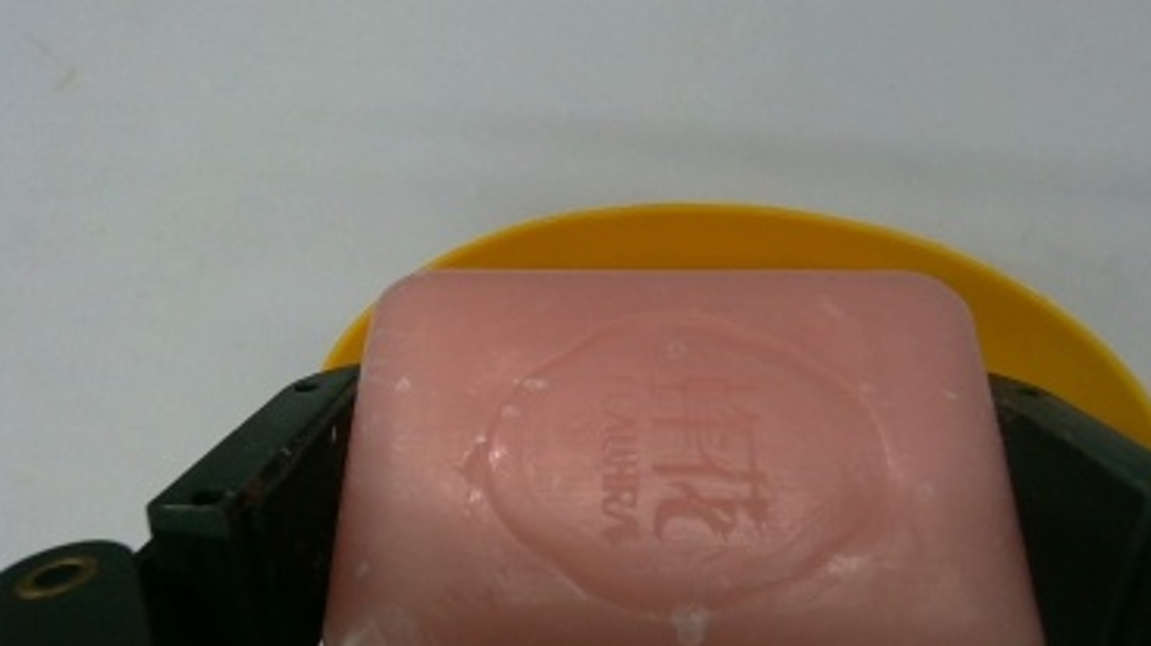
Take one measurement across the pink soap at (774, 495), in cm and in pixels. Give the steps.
Real size: about 7.4 cm
Endpoints: (343, 495), (1011, 495)
Size in pixels = 1011 - 343 = 668 px
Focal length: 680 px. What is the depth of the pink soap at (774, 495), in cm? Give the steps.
Depth = focal length * real size / size in pixels = 680 * 7.4 / 668 = 7.5 cm
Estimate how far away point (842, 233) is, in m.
0.106
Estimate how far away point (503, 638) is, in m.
0.068
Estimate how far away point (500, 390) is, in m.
0.078
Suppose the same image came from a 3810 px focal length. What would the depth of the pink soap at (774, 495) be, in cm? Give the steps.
Depth = focal length * real size / size in pixels = 3810 * 7.4 / 668 = 42.2 cm
